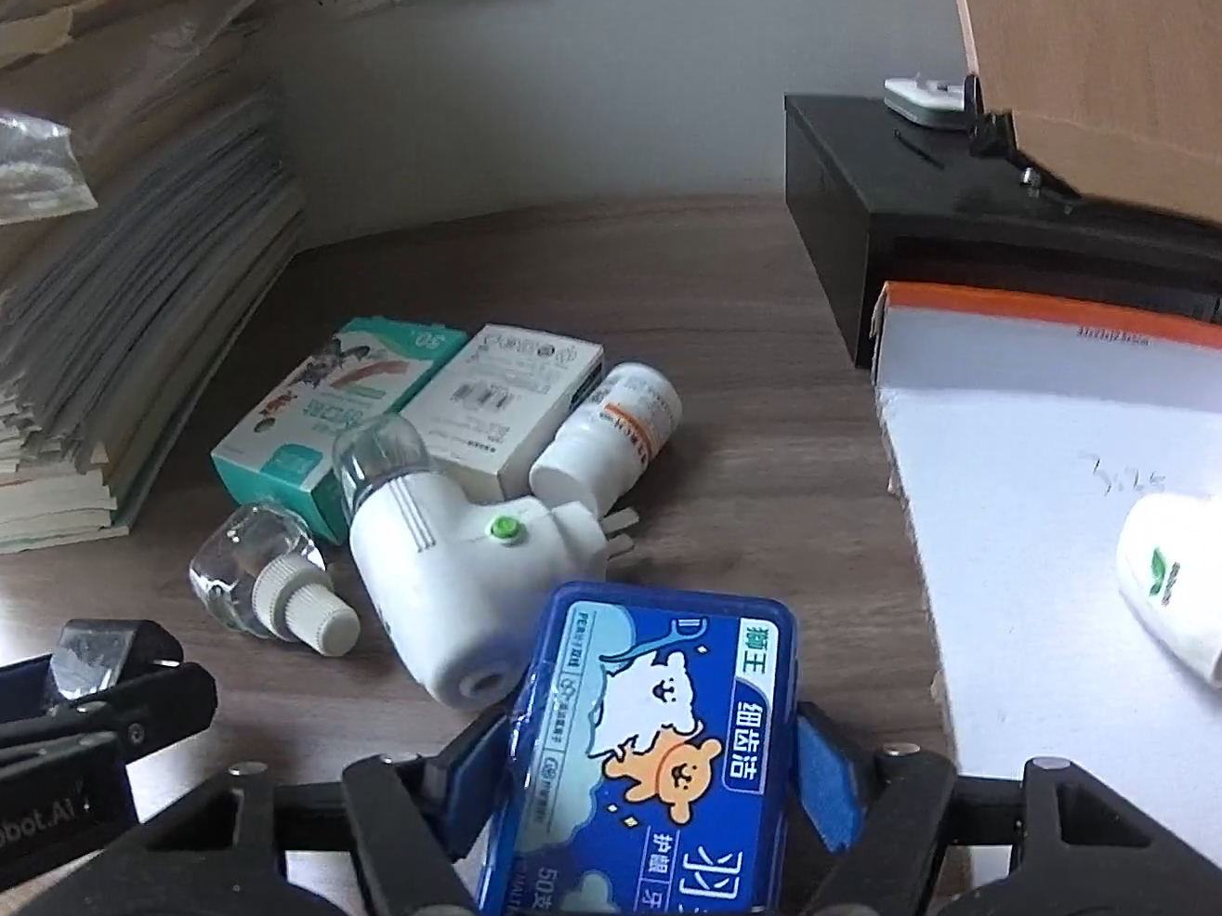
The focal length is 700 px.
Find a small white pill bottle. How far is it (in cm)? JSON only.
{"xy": [621, 426], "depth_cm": 23.3}
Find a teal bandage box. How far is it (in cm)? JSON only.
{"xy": [373, 364], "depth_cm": 27.0}
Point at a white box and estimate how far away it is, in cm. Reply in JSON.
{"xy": [492, 410], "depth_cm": 25.0}
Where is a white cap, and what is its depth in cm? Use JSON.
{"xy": [295, 603], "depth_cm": 20.3}
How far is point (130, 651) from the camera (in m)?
0.154
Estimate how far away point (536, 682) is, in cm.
13.5
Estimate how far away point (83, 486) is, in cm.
24.9
